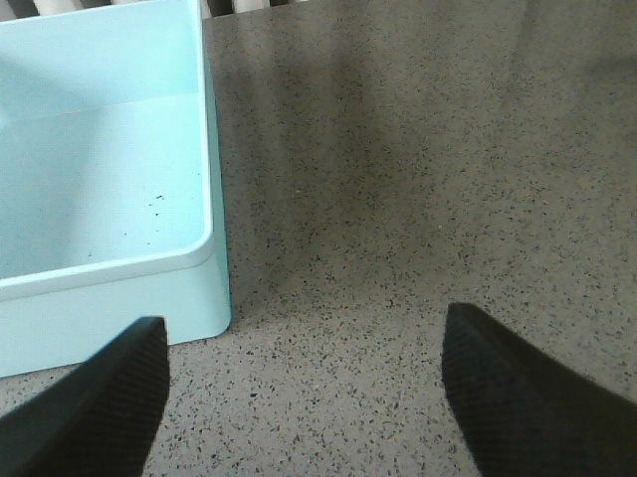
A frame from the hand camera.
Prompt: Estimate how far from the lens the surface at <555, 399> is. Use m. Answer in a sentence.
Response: From the viewpoint of this photo, the surface at <555, 399> is 0.073 m away.

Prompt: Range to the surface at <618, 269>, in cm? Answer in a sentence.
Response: Seen from the camera, the surface at <618, 269> lies at a depth of 34.1 cm.

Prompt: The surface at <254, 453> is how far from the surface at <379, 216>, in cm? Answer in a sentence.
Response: Measured point to point, the surface at <379, 216> and the surface at <254, 453> are 19.5 cm apart.

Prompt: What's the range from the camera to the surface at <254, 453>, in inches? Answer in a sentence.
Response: The depth of the surface at <254, 453> is 10.8 in.

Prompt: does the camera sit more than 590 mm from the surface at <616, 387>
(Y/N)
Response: N

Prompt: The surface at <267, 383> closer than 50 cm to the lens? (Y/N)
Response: Y

